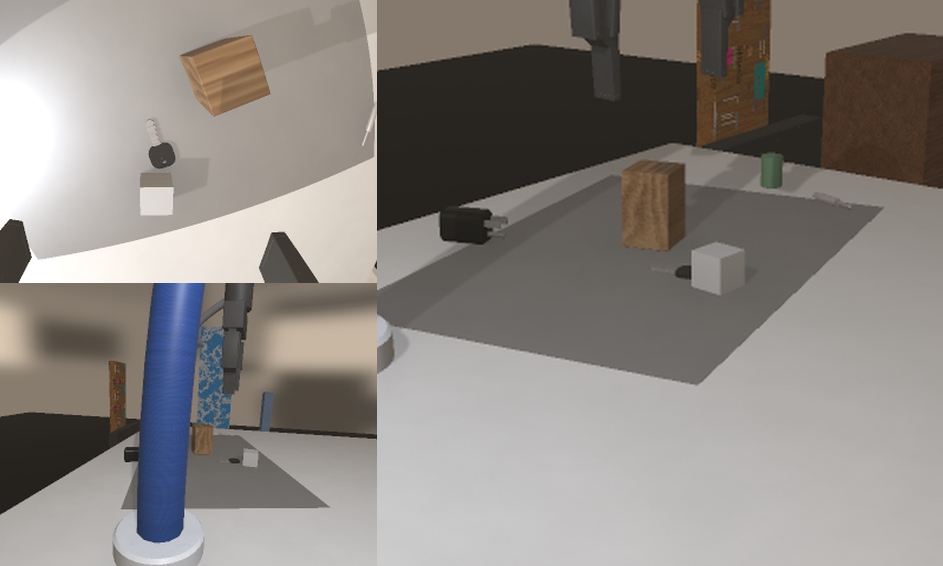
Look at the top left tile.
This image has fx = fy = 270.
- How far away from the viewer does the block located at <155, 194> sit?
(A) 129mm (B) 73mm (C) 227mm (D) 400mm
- C
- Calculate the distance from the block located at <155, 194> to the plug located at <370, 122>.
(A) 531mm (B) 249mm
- B
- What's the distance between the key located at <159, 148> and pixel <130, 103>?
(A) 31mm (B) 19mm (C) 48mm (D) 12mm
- C
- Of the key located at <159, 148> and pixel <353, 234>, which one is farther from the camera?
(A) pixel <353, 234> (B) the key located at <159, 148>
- A
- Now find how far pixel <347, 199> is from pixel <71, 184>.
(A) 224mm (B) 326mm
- B
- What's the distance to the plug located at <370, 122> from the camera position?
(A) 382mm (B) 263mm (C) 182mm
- B
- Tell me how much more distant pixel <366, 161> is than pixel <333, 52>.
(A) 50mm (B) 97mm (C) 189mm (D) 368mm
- A
